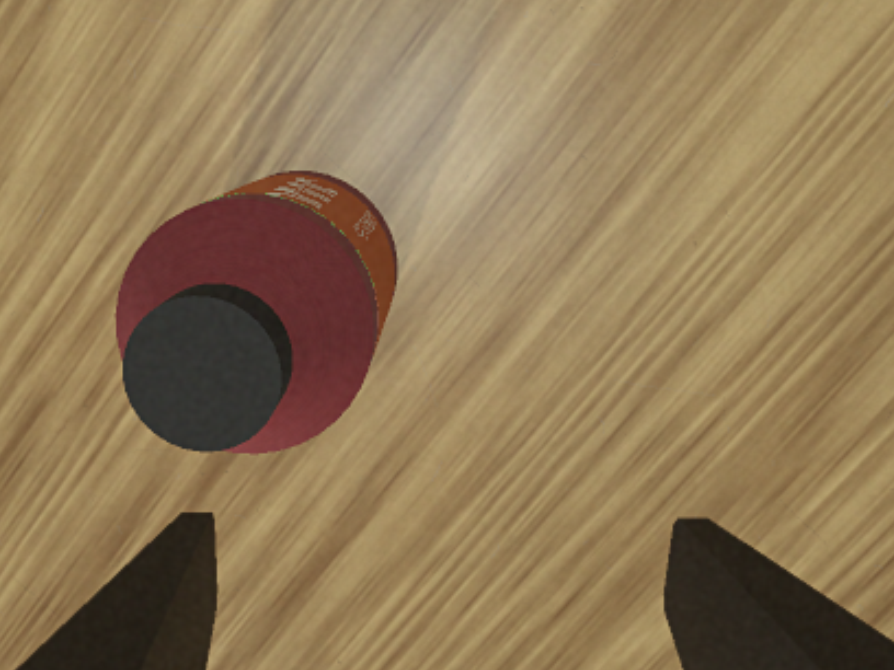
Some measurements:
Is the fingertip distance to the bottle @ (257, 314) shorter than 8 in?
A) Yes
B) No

A)

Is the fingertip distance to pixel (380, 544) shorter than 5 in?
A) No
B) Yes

A)

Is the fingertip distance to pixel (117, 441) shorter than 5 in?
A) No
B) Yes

A)

